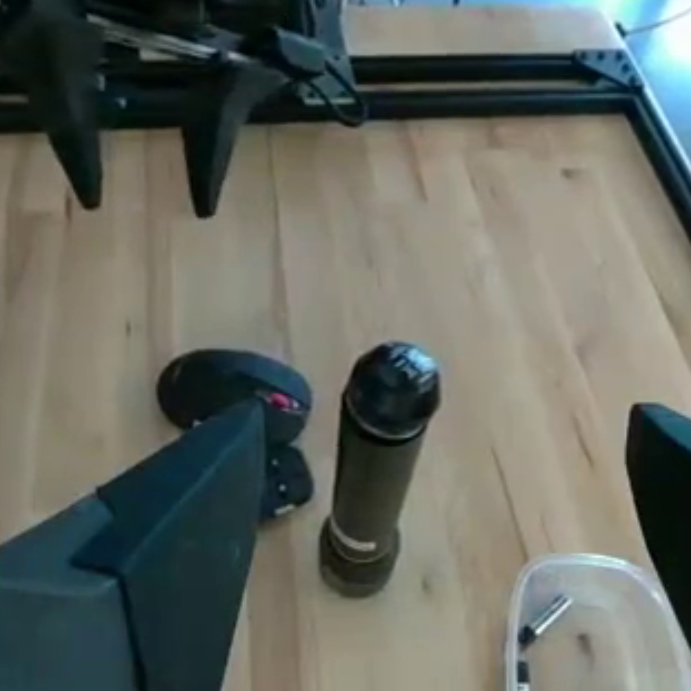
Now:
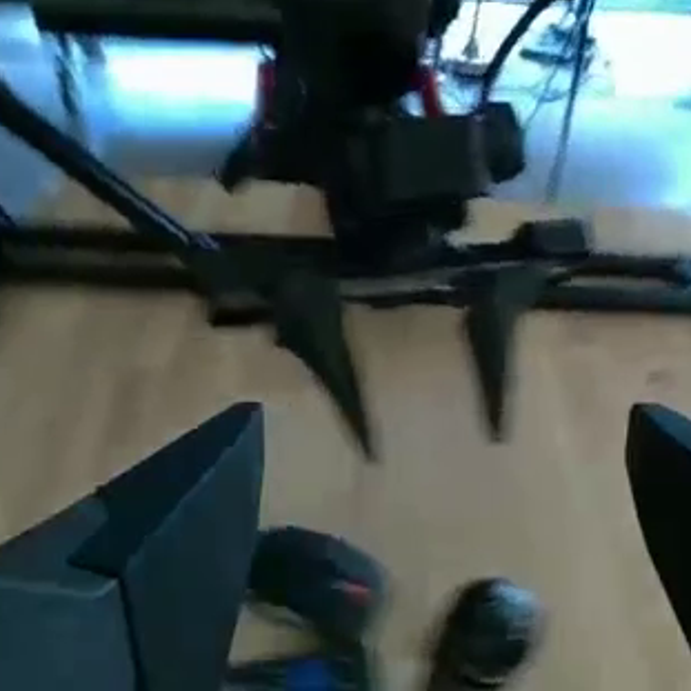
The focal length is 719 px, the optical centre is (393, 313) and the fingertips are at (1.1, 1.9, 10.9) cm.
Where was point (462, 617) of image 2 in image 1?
[364, 380]
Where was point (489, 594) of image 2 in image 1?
[392, 356]
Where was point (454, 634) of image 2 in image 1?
[357, 397]
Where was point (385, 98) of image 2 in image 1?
out of view
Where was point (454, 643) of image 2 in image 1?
[358, 405]
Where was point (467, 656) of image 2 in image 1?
[374, 416]
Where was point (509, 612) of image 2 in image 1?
[414, 370]
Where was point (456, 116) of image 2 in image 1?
out of view
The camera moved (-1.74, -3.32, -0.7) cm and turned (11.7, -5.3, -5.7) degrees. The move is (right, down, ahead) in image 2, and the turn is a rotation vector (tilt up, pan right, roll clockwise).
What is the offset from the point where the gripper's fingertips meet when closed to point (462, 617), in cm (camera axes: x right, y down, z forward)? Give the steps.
Match in image 1: (364, 380)
Lens distortion: small
Corrected for the turn = (364, 380) rotated by (-11.7, 5.3, 5.7) degrees = (417, 533)
Disparity in y = 533 - 617 = -84 px
Pixels from centre = 533 - 313 = 220 px
Depth = (focal length · move down - pixels from centre · move ahead) / disparity = (719 · (-3.32) - 220 · (-0.7)) / (-84) = (-2387.08 - (-154)) / (-84) = -2233.08 / (-84) = 26.6 cm
Right of the camera = (x - centre x) · depth / focal length = (462 - 393) · 26.6 / 719 = 2.6 cm
Down from the camera = (y - centre y) · depth / focal length = (617 - 313) · 26.6 / 719 = 11.2 cm
From the fingertips = (right, down, depth) - fingertips = (2.6, 11.2, 26.6) - (1.1, 1.9, 10.9) = (1.5, 9.3, 15.7) cm
Between the fingers? no
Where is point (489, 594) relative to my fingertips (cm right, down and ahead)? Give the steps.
Match in image 1: (392, 356)
Lens distortion: small
Corrected for the turn = (392, 356) rotated by (-11.7, 5.3, 5.7) degrees = (448, 511)
Disparity in y = 511 - 594 = -83 px
Pixels from centre = 511 - 313 = 198 px
Depth = (focal length · move down - pixels from centre · move ahead) / disparity = (719 · (-3.32) - 198 · (-0.7)) / (-83) = (-2387.08 - (-138.6)) / (-83) = -2248.48 / (-83) = 27.1 cm
Right of the camera = (x - centre x) · depth / focal length = (489 - 393) · 27.1 / 719 = 3.6 cm
Down from the camera = (y - centre y) · depth / focal length = (594 - 313) · 27.1 / 719 = 10.6 cm
From the fingertips = (right, down, depth) - fingertips = (3.6, 10.6, 27.1) - (1.1, 1.9, 10.9) = (2.5, 8.7, 16.2) cm
Between the fingers? no
